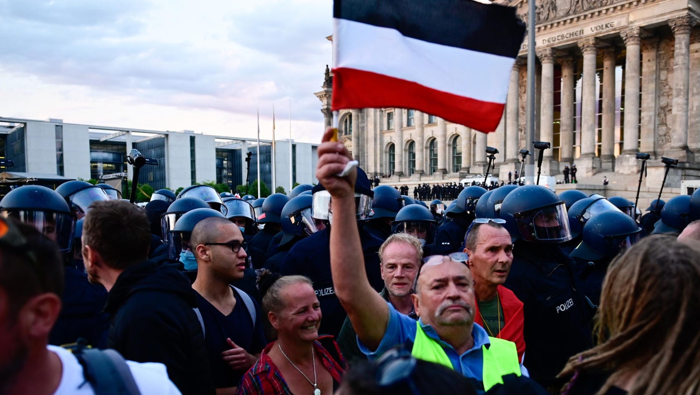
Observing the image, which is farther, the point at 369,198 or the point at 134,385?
the point at 369,198

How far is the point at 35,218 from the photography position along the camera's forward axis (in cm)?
364

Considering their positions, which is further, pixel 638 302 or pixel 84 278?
pixel 84 278

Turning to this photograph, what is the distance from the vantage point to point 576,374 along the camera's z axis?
1718mm

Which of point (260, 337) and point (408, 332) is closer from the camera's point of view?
point (408, 332)

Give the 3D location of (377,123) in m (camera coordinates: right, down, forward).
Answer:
(2.77, -7.27, 50.71)

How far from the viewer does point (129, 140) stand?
2875 inches

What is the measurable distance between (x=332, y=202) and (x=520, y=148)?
3502 cm

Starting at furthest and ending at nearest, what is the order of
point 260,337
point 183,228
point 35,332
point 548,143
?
1. point 548,143
2. point 183,228
3. point 260,337
4. point 35,332

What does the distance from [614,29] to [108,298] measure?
32943mm

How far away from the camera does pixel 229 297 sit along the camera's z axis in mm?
3291

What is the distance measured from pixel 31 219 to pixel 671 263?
378 cm

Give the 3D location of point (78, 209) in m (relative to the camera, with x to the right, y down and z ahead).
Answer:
(-3.19, 0.14, 6.23)

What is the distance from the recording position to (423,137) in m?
47.0

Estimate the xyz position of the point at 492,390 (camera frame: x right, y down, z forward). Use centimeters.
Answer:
(45, 61, 160)

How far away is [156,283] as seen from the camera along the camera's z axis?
2395 mm

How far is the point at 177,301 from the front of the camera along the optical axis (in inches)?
95.3

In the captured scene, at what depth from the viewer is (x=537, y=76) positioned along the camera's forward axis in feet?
121

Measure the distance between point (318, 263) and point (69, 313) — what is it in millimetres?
1810

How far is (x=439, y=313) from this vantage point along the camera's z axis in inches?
94.3

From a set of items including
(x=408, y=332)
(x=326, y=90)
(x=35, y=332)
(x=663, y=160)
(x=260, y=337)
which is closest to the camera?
(x=35, y=332)

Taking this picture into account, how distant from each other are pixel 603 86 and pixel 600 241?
31616 millimetres

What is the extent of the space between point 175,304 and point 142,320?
171 mm
